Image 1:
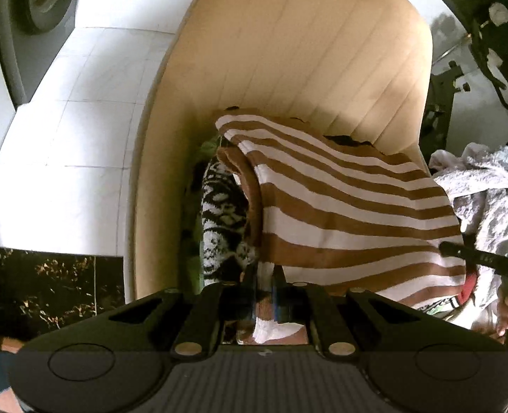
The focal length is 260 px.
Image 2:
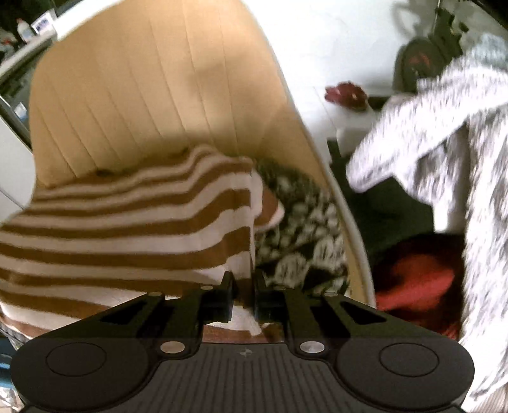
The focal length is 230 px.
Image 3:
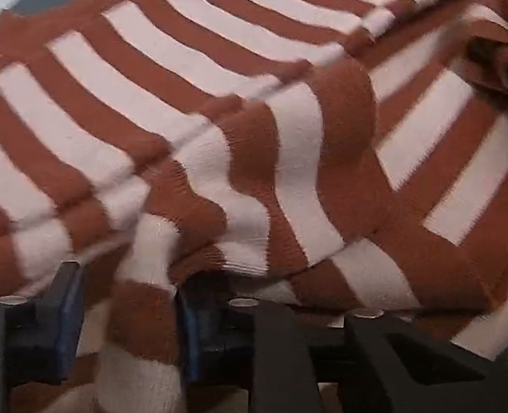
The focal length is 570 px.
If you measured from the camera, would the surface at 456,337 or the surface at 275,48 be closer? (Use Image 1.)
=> the surface at 456,337
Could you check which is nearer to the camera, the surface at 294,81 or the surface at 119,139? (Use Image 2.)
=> the surface at 119,139
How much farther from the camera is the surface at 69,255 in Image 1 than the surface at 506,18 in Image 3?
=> 352 mm
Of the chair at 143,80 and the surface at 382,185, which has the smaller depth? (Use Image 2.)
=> the chair at 143,80
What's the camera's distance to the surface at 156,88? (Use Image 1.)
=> approx. 221 mm
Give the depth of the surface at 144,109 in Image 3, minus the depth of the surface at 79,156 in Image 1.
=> -456 mm
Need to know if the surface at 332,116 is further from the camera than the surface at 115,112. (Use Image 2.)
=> yep
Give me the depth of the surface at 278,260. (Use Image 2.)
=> approx. 189 mm
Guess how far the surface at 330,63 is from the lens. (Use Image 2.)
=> approx. 980 mm
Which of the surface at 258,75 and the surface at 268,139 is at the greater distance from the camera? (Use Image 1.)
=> the surface at 258,75
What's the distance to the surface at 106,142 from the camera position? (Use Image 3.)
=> approx. 214 mm
